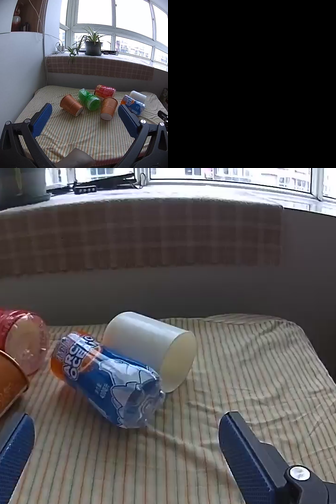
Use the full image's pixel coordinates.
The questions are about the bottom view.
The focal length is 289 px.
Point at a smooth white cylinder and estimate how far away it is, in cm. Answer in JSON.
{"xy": [151, 343], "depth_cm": 29.6}
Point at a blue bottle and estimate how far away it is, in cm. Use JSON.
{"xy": [109, 380], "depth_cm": 26.0}
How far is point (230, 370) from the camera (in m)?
0.343
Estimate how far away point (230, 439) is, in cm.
9.8
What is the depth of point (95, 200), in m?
0.465
